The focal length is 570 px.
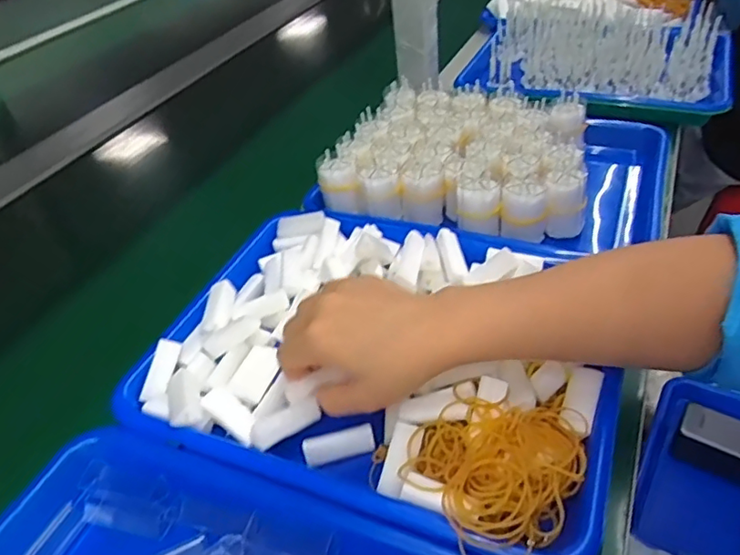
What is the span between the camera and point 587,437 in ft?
1.150

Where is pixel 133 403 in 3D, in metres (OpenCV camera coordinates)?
(-0.163, 0.087, 0.405)

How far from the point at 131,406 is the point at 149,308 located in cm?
122.0

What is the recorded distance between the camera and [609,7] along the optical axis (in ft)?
2.796

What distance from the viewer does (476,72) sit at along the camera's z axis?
2.455 ft

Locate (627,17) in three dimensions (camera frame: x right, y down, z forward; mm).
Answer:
(404, -408, 873)

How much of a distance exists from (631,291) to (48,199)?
1.509m

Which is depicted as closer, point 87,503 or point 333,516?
point 333,516

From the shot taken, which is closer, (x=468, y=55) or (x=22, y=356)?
(x=468, y=55)

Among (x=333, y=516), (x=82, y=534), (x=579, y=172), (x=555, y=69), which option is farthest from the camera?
(x=555, y=69)

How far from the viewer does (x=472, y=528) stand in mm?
307

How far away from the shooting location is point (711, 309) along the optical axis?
0.300 metres

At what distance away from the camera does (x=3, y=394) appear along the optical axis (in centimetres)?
135.4

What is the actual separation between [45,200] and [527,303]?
1456 mm

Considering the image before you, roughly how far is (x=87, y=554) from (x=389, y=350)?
221 millimetres

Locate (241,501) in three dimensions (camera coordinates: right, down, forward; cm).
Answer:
(-7.7, 13.6, 35.2)

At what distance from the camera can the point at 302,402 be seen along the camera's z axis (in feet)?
1.276

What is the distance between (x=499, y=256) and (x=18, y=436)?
1.310m

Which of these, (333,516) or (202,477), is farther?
(202,477)

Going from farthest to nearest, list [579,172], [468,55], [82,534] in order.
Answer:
[468,55], [579,172], [82,534]

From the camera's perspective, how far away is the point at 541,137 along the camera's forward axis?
21.20 inches

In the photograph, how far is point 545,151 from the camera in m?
0.521

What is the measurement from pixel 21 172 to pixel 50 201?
0.336 feet
